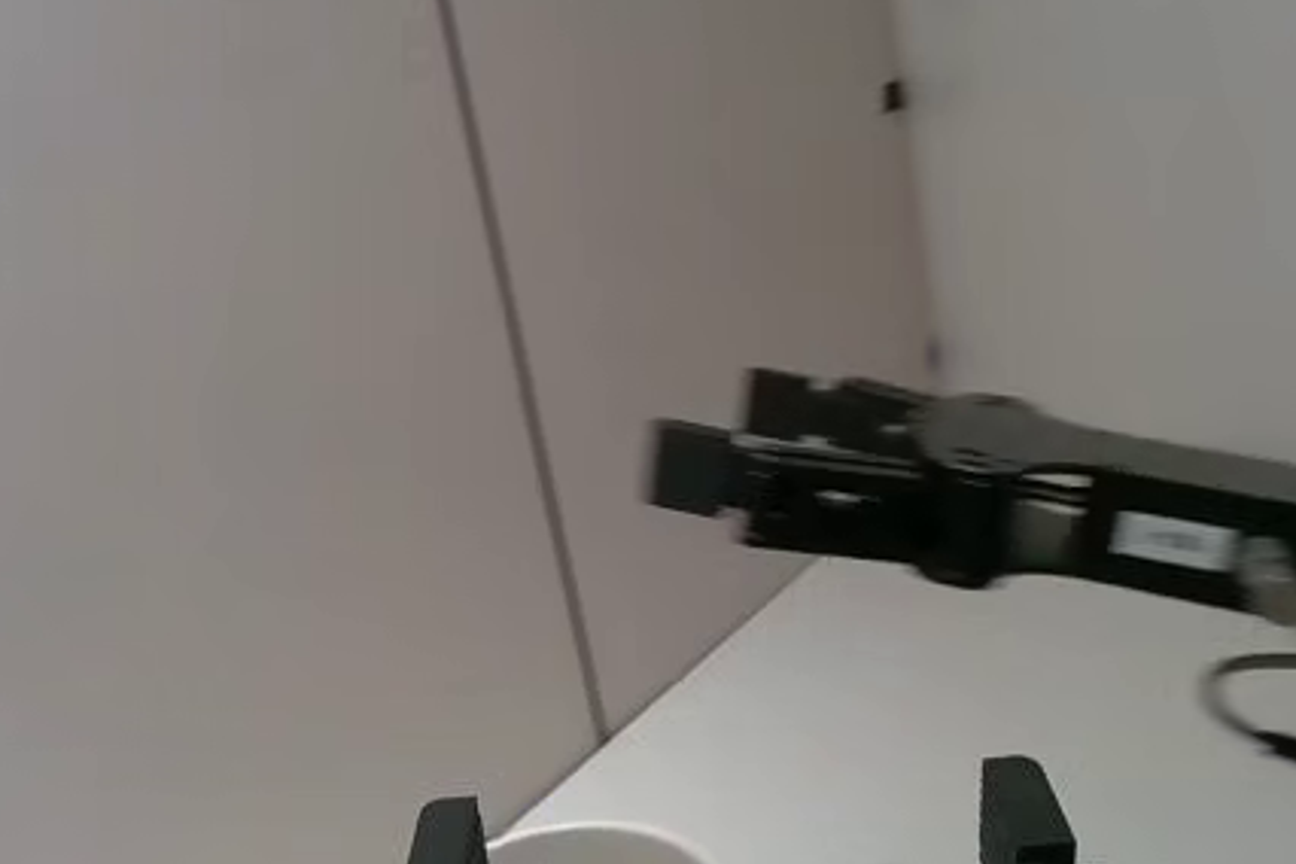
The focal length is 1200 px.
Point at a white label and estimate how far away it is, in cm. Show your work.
Position in the image: (1145, 536)
Endpoints: (1113, 531), (1233, 552)
Size in the image = sqrt((1233 - 1113)^2 + (552 - 531)^2) = 122 px
Real size ≈ 2.5 cm
Distance from the camera = focal length * real size / size in the image = 1200 * 2.5 / 122 = 24.6 cm
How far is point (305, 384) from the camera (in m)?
0.420
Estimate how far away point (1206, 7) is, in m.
0.677
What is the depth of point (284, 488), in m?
0.415
